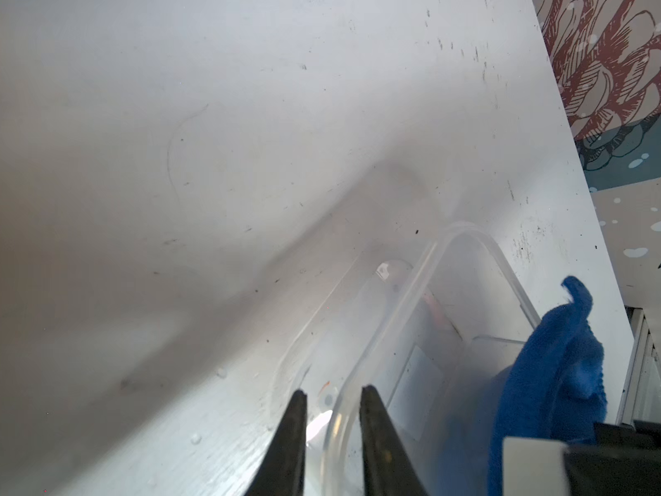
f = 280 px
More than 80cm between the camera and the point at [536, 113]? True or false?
false
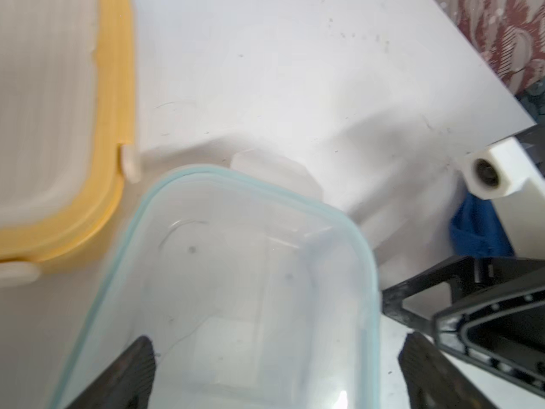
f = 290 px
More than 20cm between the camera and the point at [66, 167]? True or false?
false
